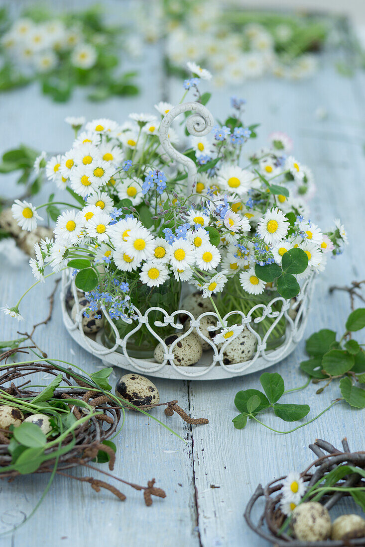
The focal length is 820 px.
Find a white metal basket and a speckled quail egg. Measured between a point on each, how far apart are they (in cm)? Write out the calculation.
White metal basket: pixel (210, 356), depth ≈ 59.2 cm
Speckled quail egg: pixel (181, 349), depth ≈ 56.4 cm
Offset in the image plane ≈ 2.2 cm
Depth offset = 59.2 − 56.4 = 2.8 cm
Total distance = √(offset in the image plane² + depth offset²) = √(2.2² + 2.8²) = 3.6 cm
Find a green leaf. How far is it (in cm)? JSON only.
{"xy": [291, 411], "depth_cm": 56.1}
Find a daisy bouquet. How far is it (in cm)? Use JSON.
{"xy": [181, 220], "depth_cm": 53.8}
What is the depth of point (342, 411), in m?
0.574
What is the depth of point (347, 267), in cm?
73.2
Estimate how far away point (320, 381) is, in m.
0.597
